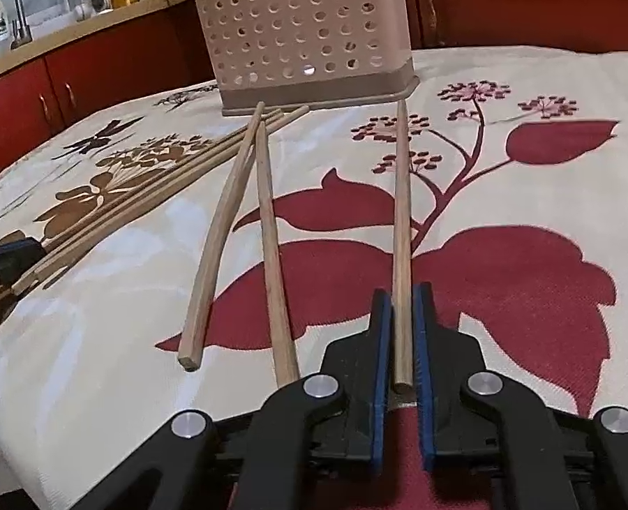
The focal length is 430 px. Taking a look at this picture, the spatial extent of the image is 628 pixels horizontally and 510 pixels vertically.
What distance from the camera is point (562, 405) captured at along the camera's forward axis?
90mm

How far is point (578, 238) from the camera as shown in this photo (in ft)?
0.444

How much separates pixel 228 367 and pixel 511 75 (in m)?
0.318

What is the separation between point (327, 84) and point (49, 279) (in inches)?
9.70

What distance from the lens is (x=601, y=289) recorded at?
0.113 metres

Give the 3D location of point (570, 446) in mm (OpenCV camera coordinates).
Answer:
(43, 36, 61)

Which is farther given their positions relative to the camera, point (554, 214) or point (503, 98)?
point (503, 98)

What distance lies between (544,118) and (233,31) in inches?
10.14

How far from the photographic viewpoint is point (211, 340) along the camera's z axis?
14.7 cm

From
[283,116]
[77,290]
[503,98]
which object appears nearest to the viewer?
[77,290]

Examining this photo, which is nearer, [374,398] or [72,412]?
[374,398]

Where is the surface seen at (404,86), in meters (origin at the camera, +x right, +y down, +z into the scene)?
(0.068, -0.131, 0.309)

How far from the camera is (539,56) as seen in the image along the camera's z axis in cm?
35.5

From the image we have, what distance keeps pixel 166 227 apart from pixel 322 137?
0.395 feet

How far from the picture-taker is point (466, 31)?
0.551 m

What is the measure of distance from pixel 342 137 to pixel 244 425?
0.723 feet

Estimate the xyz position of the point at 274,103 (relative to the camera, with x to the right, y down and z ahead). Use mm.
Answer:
(-37, -127, 350)

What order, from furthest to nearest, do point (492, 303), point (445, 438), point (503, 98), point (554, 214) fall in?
point (503, 98) > point (554, 214) > point (492, 303) > point (445, 438)

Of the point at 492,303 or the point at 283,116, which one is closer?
the point at 492,303

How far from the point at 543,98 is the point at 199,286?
0.249 metres

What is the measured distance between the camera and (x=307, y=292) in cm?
15.4

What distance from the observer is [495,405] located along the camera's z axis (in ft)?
0.221

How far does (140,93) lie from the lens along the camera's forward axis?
0.979 m
